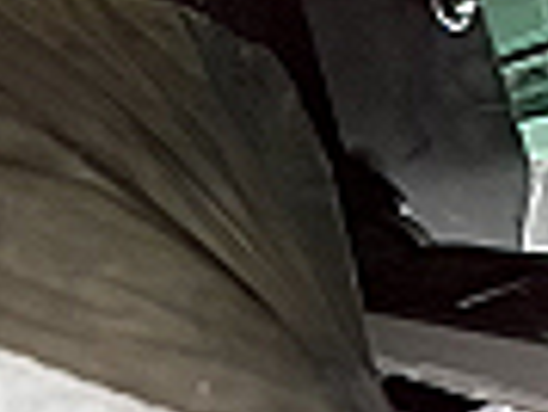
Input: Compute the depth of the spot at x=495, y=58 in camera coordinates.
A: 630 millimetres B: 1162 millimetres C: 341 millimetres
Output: A: 630 millimetres
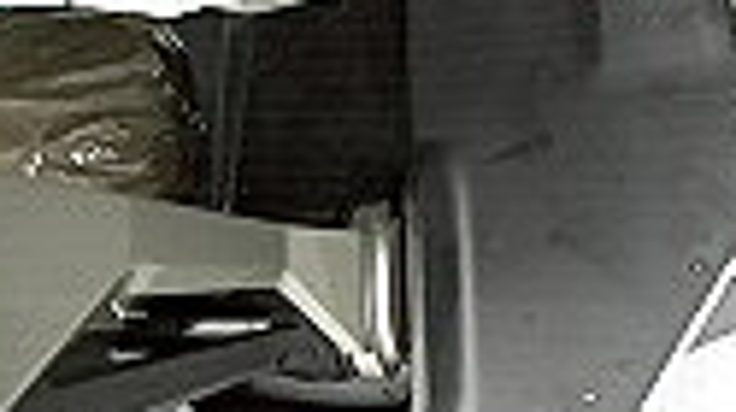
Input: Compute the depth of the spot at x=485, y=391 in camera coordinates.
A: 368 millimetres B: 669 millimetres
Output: A: 368 millimetres
